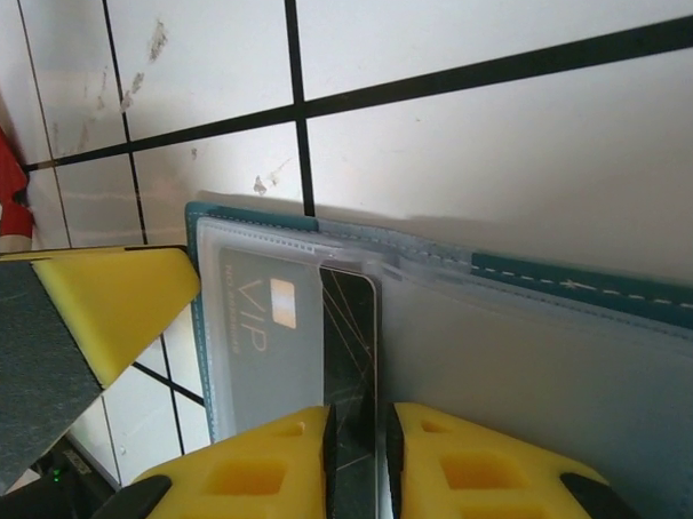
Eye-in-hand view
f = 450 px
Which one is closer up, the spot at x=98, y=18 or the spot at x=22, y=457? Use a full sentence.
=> Measured from the camera, the closer of the spot at x=98, y=18 and the spot at x=22, y=457 is the spot at x=22, y=457.
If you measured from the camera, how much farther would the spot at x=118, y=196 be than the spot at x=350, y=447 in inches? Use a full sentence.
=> The depth of the spot at x=118, y=196 exceeds that of the spot at x=350, y=447 by 3.2 inches.
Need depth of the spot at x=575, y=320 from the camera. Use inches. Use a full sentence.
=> Measured from the camera, the spot at x=575, y=320 is 2.8 inches away.
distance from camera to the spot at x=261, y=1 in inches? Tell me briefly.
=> The depth at the spot at x=261, y=1 is 4.3 inches.
